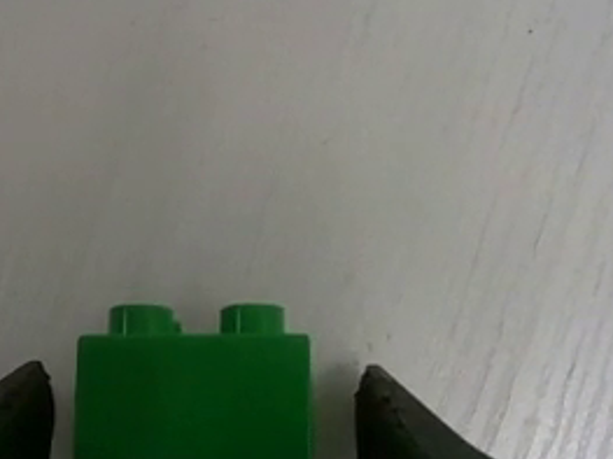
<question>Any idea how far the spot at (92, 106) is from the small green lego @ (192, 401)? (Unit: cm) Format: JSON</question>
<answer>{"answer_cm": 6.3}</answer>
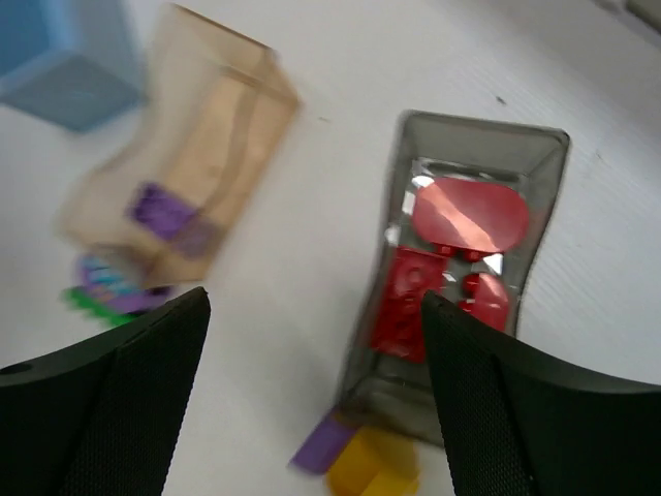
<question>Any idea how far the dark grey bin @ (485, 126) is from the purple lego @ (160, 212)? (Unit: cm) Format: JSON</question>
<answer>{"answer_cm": 21.7}</answer>
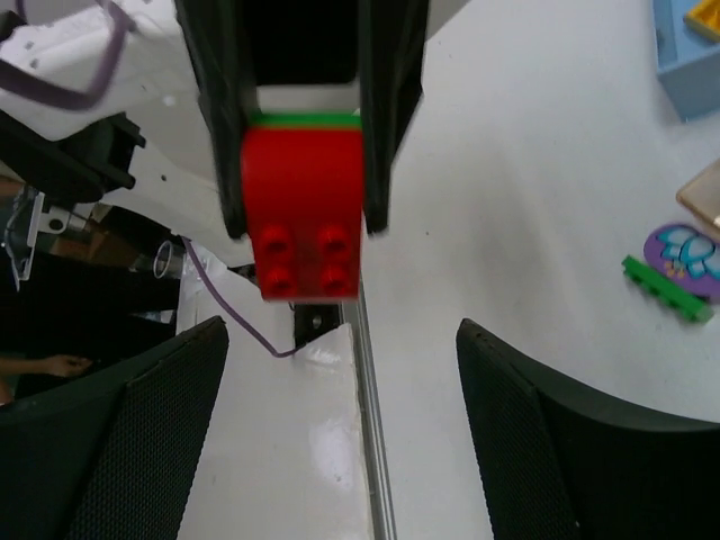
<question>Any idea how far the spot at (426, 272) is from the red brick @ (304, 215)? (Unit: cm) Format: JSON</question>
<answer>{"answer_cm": 42.8}</answer>
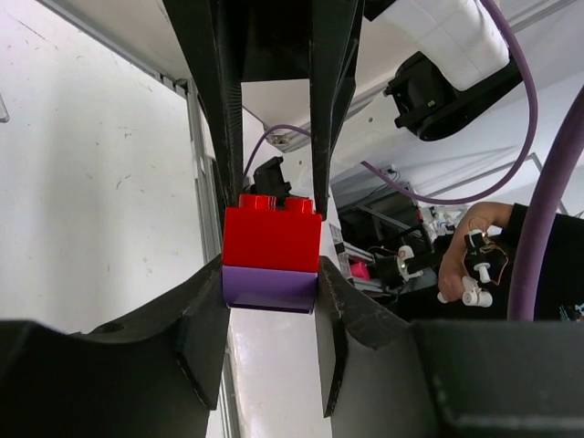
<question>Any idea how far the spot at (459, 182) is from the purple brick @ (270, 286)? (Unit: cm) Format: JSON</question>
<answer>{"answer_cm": 343.4}</answer>
